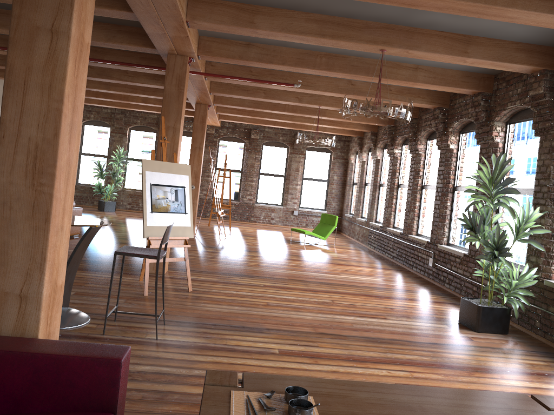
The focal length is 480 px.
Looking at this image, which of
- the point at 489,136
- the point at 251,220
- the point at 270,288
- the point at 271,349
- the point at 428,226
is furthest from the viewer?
the point at 251,220

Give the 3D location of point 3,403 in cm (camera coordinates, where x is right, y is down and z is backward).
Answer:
(-120, 96, -210)

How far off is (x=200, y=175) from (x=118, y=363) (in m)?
9.10

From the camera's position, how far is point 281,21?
5.33 metres

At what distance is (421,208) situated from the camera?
9.82 m

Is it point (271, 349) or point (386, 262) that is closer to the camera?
point (271, 349)

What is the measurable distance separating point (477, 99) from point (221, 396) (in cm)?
645

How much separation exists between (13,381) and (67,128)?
119 cm

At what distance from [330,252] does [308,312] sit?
5610 millimetres

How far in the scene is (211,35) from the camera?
667cm

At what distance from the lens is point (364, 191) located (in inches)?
562

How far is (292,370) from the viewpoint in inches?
148

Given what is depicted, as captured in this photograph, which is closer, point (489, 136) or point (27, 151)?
point (27, 151)

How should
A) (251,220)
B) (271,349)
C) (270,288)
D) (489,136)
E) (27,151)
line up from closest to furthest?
(27,151) → (271,349) → (270,288) → (489,136) → (251,220)

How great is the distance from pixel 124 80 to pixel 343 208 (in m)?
8.93

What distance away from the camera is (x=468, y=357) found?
179 inches

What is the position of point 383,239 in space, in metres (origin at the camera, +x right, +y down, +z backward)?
(2.56, 1.29, -11.53)

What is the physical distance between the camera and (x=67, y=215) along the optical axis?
8.34ft

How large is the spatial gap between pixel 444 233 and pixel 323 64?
3.79 metres

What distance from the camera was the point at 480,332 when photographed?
547 centimetres

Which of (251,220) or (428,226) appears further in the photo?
(251,220)

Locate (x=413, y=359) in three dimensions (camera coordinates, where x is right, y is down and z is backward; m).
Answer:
(1.23, 1.58, -4.33)

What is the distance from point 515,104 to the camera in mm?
6427
